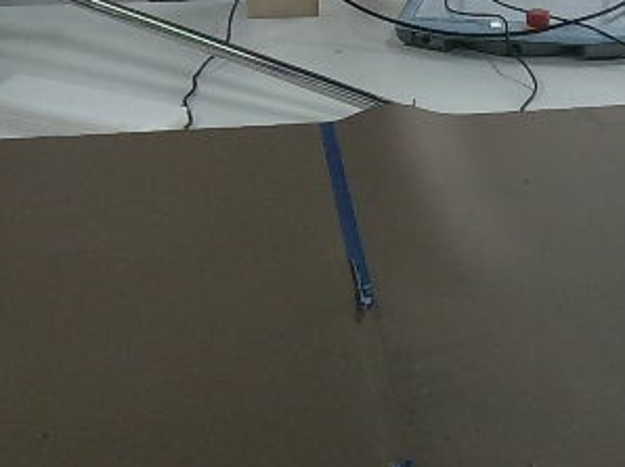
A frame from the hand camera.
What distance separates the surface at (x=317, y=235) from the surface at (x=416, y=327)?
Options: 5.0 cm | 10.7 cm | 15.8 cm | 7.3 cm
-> 10.7 cm
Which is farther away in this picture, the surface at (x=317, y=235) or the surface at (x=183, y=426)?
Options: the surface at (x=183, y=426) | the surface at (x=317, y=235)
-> the surface at (x=317, y=235)
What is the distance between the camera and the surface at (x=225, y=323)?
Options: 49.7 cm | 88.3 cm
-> 49.7 cm
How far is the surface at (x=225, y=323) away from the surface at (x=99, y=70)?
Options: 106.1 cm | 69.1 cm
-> 69.1 cm
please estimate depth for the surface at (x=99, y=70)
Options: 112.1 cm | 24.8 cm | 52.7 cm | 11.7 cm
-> 112.1 cm
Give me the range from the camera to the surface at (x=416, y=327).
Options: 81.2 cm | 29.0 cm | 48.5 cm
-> 48.5 cm
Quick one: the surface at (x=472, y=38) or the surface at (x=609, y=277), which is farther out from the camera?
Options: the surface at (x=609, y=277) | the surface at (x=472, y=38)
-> the surface at (x=472, y=38)
